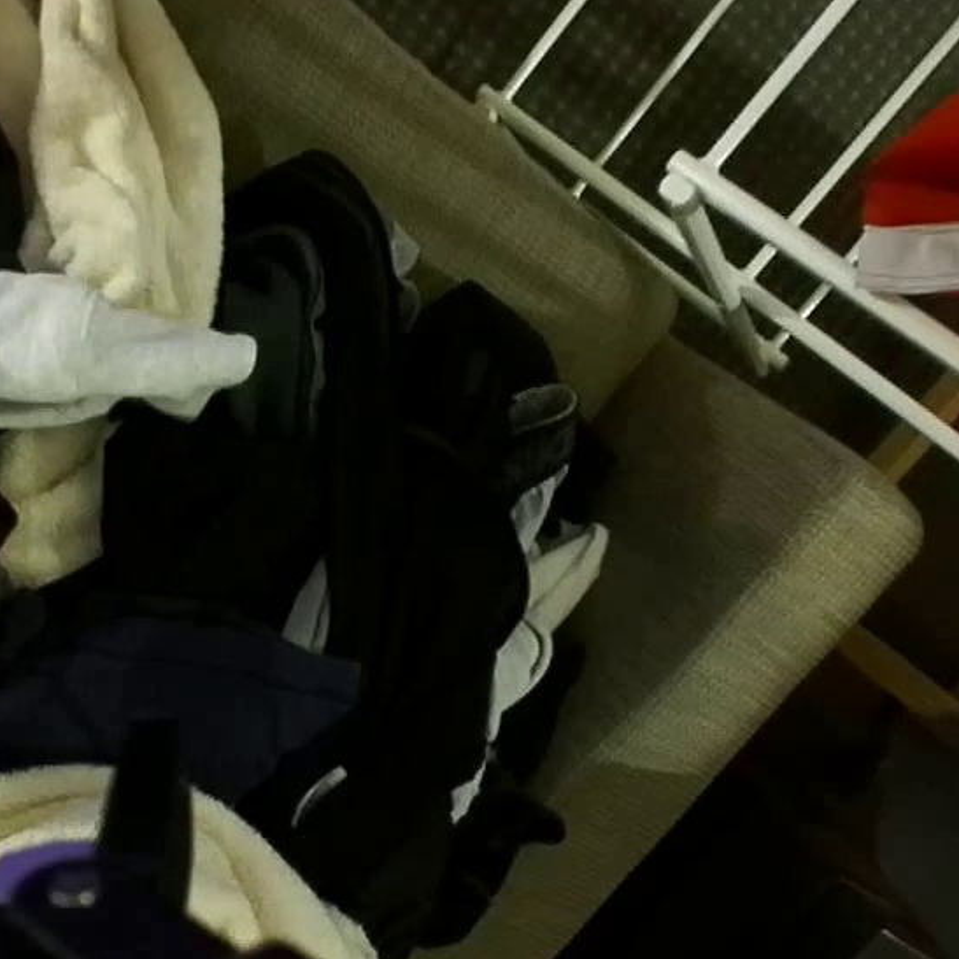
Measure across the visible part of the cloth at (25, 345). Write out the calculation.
Real span: about 7.3 cm
Opposite edges: (5, 429), (43, 274)
Apparent span = sqrt((43 - 5)^2 + (429 - 274)^2) = 160 px
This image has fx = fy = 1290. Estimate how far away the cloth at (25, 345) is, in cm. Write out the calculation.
Distance = focal length * real span / apparent span = 1290 * 7.3 / 160 = 58.9 cm
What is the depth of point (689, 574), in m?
0.895
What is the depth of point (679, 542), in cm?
91.5
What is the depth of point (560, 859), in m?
0.924
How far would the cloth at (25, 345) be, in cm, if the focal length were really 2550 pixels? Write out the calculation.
Distance = focal length * real span / apparent span = 2550 * 7.3 / 160 = 116.3 cm
